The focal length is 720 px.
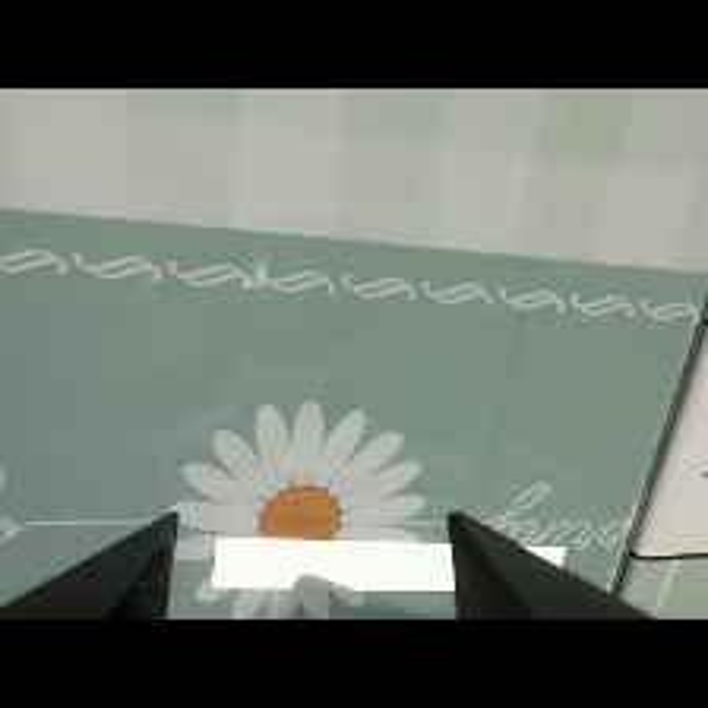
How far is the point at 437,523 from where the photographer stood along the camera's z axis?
352mm

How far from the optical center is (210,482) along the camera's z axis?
1.056 feet

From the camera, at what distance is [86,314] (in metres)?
0.285

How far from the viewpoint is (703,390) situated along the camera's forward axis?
0.351 meters

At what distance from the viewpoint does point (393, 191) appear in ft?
0.950

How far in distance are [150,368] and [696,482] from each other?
279mm

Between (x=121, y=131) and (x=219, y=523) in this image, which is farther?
(x=219, y=523)

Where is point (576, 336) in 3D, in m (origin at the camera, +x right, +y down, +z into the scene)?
(0.123, -0.027, 0.330)

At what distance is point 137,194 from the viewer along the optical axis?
0.893ft

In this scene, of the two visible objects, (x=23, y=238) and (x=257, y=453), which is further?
(x=257, y=453)

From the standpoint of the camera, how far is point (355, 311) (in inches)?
12.02

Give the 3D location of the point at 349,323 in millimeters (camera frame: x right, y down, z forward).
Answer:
(18, -30, 307)

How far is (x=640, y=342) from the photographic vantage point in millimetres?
338

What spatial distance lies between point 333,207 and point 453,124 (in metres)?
0.057

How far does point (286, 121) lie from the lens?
0.273 metres

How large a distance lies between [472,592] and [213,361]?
161 millimetres

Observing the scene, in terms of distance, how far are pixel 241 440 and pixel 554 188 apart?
6.69 inches

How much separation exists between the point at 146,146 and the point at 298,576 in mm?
204

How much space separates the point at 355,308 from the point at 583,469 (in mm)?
147

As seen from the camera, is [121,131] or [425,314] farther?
[425,314]

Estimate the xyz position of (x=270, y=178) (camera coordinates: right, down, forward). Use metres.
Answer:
(-0.014, -0.084, 0.279)
